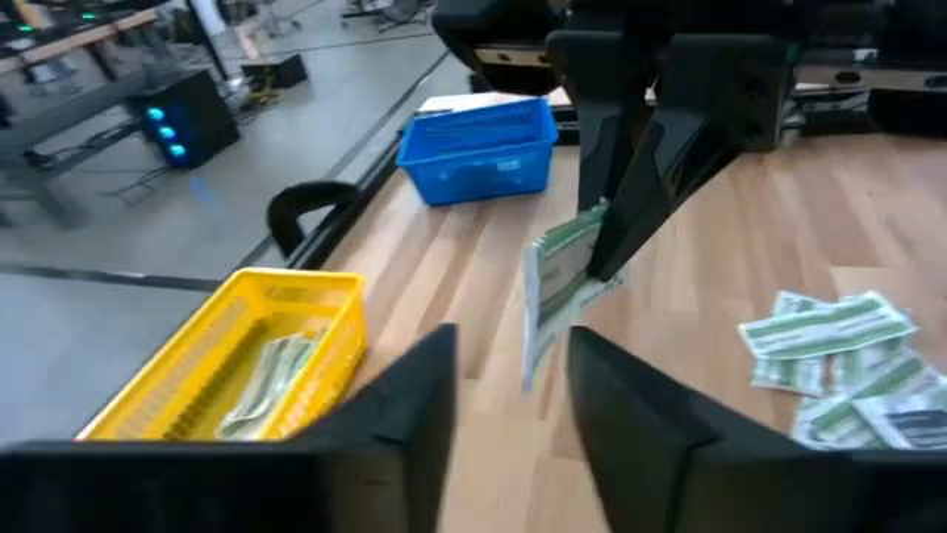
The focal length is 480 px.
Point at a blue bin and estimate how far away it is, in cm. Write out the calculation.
Position in the image: (475, 154)
Endpoints: (399, 164), (554, 142)
Apparent span = sqrt((554 - 399)^2 + (164 - 142)^2) = 157 px
Real span ≈ 14.8 cm
Depth = focal length * real span / apparent span = 480 * 14.8 / 157 = 45.2 cm
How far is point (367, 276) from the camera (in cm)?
42.7
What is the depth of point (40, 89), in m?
2.915
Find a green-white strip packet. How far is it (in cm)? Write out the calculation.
Position in the image: (863, 320)
Endpoints: (750, 349), (900, 310)
Apparent span = sqrt((900 - 750)^2 + (349 - 310)^2) = 155 px
Real span ≈ 9.4 cm
Depth = focal length * real span / apparent span = 480 * 9.4 / 155 = 29.1 cm
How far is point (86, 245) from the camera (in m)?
2.448
